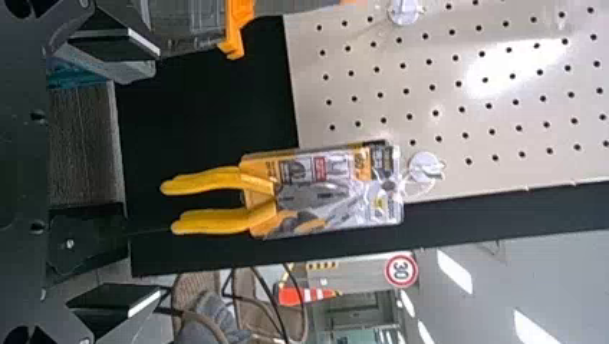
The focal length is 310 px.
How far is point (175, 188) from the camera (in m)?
0.262
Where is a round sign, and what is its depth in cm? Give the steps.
Position in the image: (400, 267)
Opposite edges: (385, 271), (417, 271)
Size in the image = 417 - 385 = 32 px
Real size: about 21.2 cm
Depth = focal length * real size / size in the image = 310 * 21.2 / 32 = 205.4 cm
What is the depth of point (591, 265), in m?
1.187
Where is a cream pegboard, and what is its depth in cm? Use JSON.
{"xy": [474, 85], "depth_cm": 34.4}
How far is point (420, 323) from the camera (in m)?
2.405
